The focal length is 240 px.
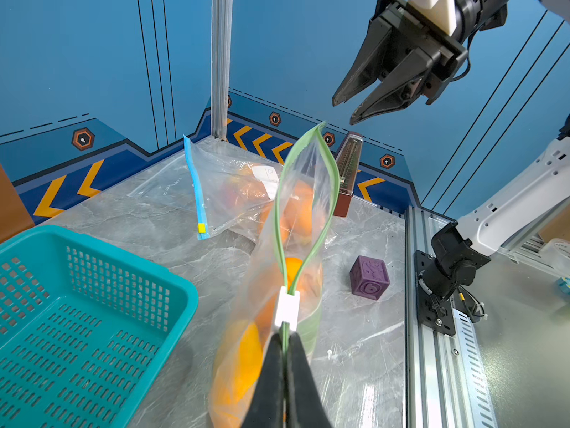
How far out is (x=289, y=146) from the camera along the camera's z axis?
0.86 metres

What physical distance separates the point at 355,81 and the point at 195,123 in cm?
69.7

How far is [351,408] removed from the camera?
0.35 metres

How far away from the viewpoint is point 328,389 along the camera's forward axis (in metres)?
0.36

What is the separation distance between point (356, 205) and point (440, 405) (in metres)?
0.47

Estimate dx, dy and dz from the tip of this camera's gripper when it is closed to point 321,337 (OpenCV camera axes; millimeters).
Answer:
(61, 149, 318)

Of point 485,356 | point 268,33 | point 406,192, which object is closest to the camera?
point 485,356

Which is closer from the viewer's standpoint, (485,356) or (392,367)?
(392,367)

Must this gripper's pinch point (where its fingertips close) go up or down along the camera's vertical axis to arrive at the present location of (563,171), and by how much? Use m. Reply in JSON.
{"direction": "up", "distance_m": 0.106}

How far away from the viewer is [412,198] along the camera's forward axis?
776 mm

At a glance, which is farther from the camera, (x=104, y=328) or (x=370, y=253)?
(x=370, y=253)

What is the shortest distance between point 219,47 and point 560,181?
853mm

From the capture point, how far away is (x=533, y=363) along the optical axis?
1.517ft

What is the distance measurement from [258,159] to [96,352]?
619 millimetres

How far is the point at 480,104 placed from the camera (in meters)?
0.59

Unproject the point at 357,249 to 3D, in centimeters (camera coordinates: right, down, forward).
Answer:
(17.9, 8.1, 59.1)

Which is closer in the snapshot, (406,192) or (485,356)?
(485,356)

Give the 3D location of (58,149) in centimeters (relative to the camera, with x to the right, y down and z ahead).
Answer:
(-44.4, -12.0, 47.1)

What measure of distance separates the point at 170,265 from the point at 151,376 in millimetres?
239

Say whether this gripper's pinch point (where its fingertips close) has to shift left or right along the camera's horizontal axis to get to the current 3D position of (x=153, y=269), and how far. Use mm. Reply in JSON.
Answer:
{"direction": "left", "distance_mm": 179}

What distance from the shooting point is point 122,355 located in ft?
1.10

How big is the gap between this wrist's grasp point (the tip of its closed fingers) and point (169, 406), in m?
0.32

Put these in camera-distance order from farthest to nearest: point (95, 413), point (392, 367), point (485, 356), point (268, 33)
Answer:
point (268, 33)
point (485, 356)
point (392, 367)
point (95, 413)

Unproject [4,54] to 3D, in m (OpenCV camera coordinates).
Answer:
(-0.422, -0.225, 0.358)

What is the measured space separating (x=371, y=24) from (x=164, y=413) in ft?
1.58

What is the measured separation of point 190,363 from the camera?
349mm

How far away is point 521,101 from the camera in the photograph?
555mm
